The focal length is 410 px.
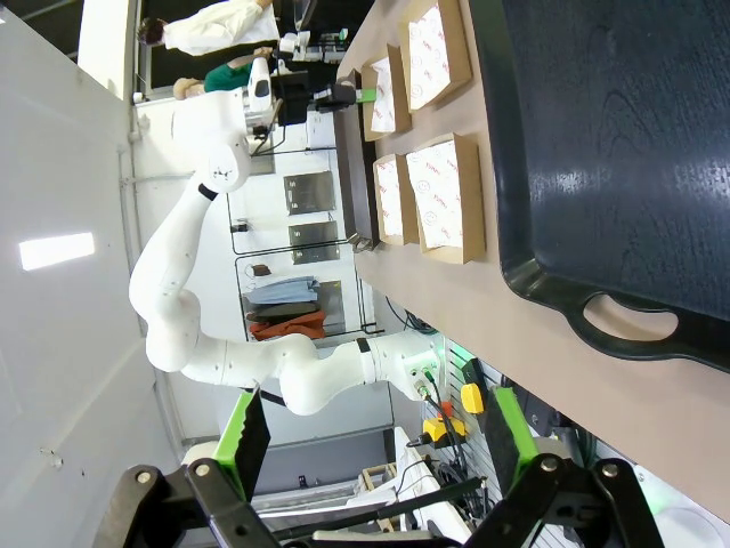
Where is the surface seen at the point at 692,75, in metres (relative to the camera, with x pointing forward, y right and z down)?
(0.157, 0.184, -0.117)

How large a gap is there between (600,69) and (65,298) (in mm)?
3295

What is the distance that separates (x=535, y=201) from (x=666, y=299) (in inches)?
5.95

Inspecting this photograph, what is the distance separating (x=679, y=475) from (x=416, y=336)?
0.827m

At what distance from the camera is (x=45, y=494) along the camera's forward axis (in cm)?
167.0

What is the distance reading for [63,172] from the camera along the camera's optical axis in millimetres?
2551

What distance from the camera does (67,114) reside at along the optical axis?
258.1 centimetres

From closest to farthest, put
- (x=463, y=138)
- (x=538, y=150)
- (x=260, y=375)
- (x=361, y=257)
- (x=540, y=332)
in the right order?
(x=538, y=150) < (x=540, y=332) < (x=463, y=138) < (x=260, y=375) < (x=361, y=257)

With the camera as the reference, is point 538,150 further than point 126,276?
No

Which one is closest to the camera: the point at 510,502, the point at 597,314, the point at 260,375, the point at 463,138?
the point at 510,502

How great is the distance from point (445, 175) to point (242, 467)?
1.405 feet

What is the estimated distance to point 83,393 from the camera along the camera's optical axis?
2.517m

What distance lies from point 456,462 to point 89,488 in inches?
107.00

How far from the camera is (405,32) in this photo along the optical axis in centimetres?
50.3

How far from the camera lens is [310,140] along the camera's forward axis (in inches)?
172.65

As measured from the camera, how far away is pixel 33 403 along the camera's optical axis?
184.3cm

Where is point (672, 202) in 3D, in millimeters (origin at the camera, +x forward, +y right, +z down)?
(197, 184, -49)

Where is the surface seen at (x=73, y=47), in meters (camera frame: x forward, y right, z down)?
(3.332, -3.365, -2.719)

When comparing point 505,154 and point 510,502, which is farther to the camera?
point 505,154

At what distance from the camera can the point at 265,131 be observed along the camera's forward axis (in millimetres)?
631

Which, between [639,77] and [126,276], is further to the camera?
[126,276]

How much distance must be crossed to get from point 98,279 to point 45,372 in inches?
48.94

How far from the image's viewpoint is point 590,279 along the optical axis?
0.924 feet
